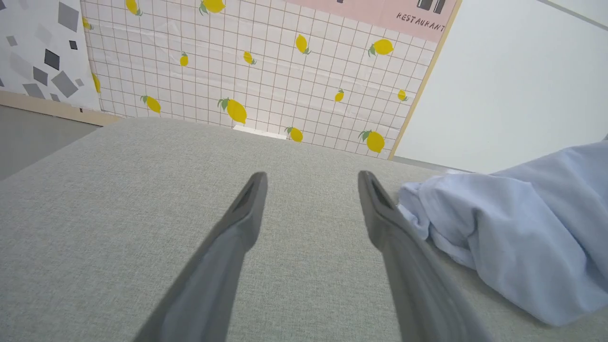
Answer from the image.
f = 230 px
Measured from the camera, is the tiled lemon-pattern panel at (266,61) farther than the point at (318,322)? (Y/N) Y
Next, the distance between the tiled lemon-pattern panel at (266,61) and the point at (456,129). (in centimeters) approximately 95.4 cm
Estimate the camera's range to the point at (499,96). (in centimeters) approximately 103.0 cm
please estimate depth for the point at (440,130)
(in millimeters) approximately 1130 mm
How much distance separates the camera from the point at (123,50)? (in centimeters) approximately 84.4 cm
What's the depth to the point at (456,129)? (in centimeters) approximately 112.4 cm
